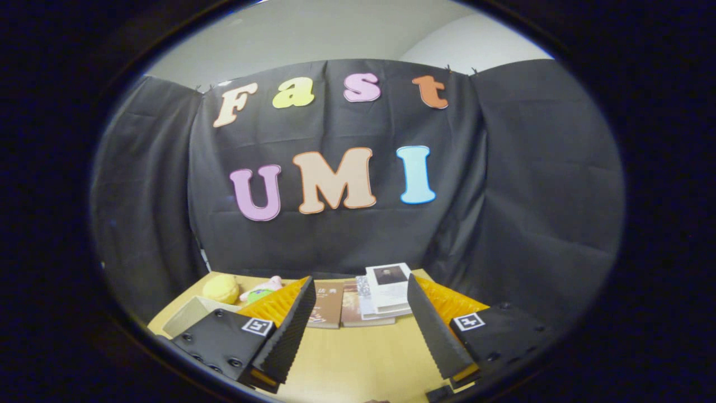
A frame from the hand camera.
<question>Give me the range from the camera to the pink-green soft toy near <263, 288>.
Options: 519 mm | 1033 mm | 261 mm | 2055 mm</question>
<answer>519 mm</answer>
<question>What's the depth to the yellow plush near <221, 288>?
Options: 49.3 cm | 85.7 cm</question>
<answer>49.3 cm</answer>
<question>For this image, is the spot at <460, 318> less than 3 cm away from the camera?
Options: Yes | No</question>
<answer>No</answer>
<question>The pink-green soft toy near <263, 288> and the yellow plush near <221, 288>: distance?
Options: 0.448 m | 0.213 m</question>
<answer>0.213 m</answer>
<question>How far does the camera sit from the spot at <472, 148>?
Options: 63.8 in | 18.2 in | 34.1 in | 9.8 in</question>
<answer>34.1 in</answer>
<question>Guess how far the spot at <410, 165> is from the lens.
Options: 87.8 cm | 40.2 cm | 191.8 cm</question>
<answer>87.8 cm</answer>
